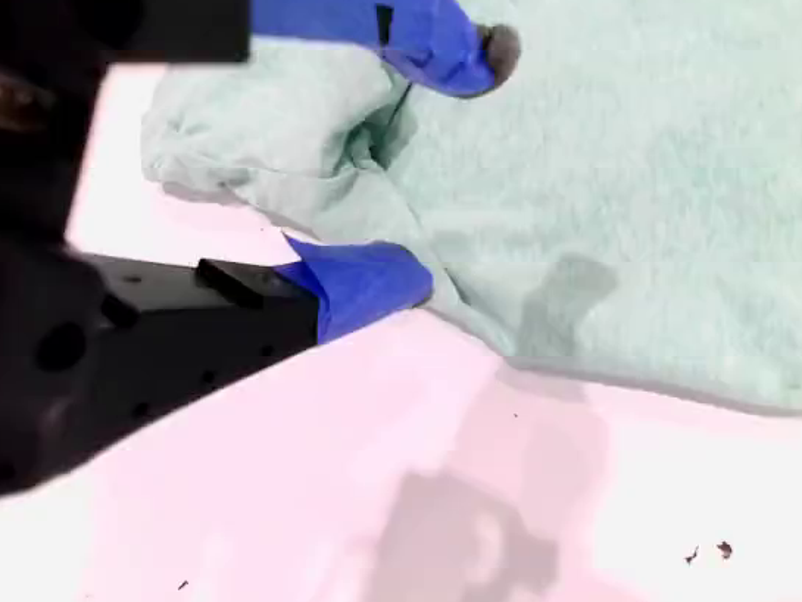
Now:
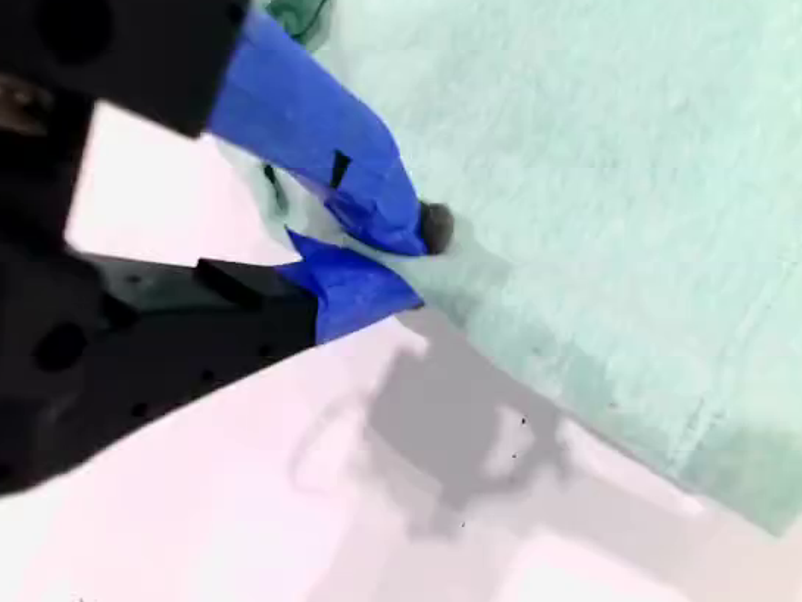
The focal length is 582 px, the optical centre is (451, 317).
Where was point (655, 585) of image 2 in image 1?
out of view
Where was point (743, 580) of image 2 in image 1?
out of view
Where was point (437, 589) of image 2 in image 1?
out of view
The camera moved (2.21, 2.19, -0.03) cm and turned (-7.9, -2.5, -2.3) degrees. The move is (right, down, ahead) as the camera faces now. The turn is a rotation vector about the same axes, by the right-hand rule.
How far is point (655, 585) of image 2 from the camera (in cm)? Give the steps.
In image 1: out of view, so can't triangulate
Depth by eye ~ 10.7 cm
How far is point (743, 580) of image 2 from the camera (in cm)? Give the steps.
In image 1: out of view, so can't triangulate
Depth by eye ~ 9.7 cm
